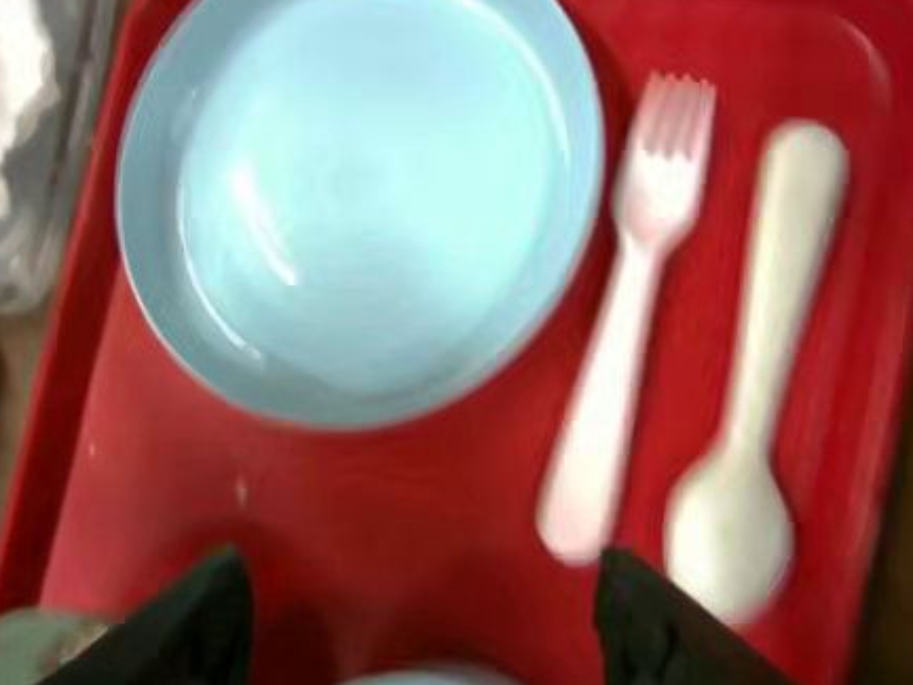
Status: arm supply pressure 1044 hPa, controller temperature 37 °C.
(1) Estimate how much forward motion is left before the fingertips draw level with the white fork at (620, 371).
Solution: Around 125 millimetres
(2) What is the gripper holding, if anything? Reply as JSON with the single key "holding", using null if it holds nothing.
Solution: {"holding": null}
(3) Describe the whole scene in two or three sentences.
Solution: A red tray holds a round, shiny light-blue dish with a pale fork and a cream-coloured spoon beside it. Two dark gripper fingers reach in from the bottom edge, where parts of a greenish item and another pale blue item are also visible. Something clear and plastic-looking lies beyond the tray at the upper left.
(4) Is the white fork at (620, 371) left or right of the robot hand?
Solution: Right
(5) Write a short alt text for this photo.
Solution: A light-blue dish, a pale fork and a cream spoon on a red tray, seen from above a gripper.
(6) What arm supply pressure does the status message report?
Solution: The reported arm supply pressure is 1044 hPa.
